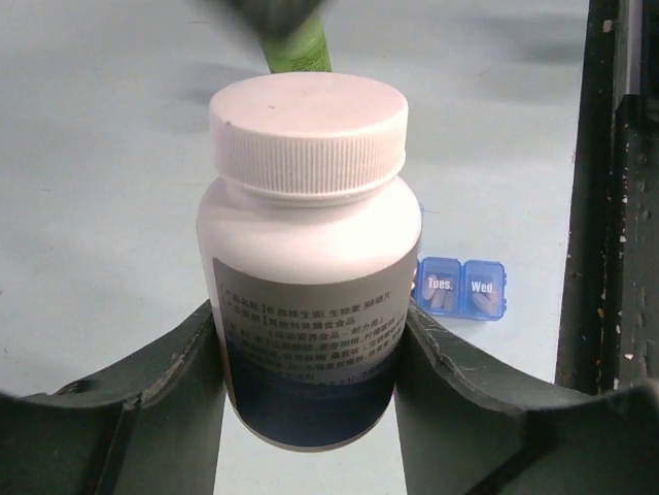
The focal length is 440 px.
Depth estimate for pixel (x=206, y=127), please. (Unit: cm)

42.3 cm

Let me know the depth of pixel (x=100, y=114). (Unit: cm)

45.2 cm

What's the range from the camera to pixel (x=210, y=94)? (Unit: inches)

17.3 in

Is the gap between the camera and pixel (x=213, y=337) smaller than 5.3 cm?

nope

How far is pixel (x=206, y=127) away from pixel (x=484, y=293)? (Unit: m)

0.293 m

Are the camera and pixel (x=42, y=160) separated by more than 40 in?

nope

